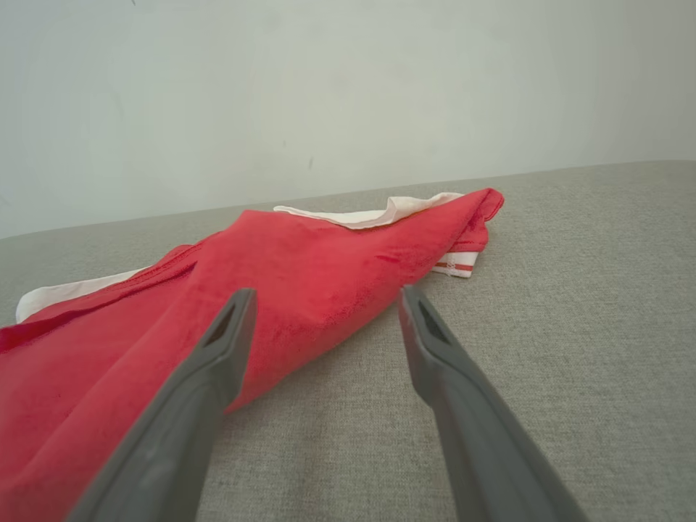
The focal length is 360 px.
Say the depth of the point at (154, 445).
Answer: About 5.9 centimetres
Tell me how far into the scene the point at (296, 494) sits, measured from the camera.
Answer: About 14.1 centimetres
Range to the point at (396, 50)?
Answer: About 48.8 centimetres
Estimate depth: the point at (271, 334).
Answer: About 16.9 centimetres
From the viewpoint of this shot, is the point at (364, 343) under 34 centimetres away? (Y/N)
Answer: Y
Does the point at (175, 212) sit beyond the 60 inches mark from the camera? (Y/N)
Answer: N
